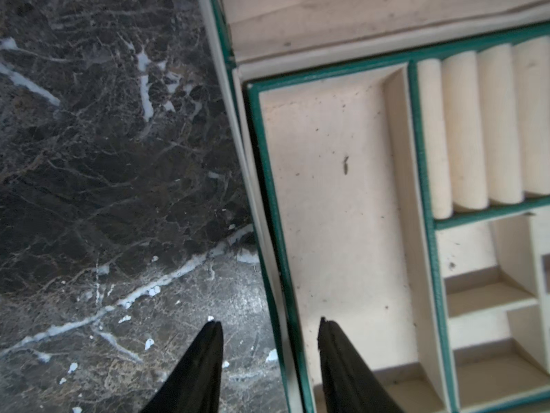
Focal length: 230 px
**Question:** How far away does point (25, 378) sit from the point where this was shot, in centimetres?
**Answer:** 15.8 cm or so.

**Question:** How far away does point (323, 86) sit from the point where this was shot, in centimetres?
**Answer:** 9.5 cm or so.

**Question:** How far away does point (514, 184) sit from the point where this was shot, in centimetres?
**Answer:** 9.9 cm or so.

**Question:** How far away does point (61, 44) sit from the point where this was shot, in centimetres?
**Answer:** 13.5 cm or so.

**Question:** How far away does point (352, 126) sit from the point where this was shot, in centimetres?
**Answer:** 11.0 cm or so.

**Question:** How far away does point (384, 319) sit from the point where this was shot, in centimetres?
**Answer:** 13.2 cm or so.

